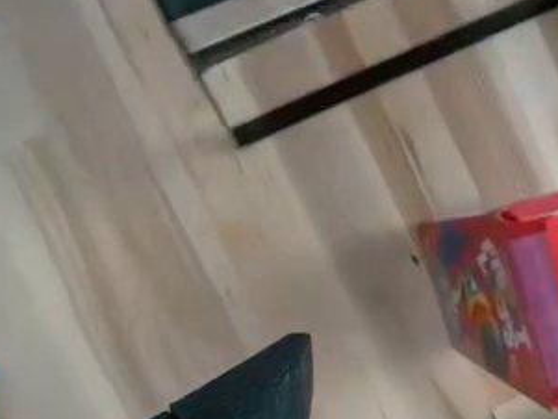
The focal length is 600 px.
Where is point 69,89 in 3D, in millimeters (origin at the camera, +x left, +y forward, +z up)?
(97, 319, 56)

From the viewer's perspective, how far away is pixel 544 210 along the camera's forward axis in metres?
0.20

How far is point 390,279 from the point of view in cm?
31.4

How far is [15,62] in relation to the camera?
1.049ft

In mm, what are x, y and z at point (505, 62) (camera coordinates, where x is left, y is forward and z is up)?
(-124, 318, 82)

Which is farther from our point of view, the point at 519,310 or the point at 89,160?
the point at 89,160

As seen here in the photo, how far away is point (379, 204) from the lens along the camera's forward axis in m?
0.32

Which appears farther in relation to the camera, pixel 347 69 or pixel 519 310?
pixel 347 69

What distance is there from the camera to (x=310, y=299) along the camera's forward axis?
0.31 meters

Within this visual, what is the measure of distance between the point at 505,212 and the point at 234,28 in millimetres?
177

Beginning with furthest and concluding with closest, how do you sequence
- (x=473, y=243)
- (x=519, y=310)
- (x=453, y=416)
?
1. (x=453, y=416)
2. (x=473, y=243)
3. (x=519, y=310)

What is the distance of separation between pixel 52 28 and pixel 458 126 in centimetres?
20.6

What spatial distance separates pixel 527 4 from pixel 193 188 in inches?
8.08

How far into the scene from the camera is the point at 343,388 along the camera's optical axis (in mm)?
312

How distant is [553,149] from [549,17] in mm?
74

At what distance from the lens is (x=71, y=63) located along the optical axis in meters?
0.32

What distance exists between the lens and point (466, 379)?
312mm

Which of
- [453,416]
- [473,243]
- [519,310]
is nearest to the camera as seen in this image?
[519,310]

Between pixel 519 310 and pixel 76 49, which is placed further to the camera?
pixel 76 49

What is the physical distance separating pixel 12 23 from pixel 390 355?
0.24 metres

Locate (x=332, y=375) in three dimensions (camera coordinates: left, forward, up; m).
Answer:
(-0.029, 0.312, -0.087)

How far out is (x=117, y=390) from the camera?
0.31m

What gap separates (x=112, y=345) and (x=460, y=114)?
21.5 centimetres
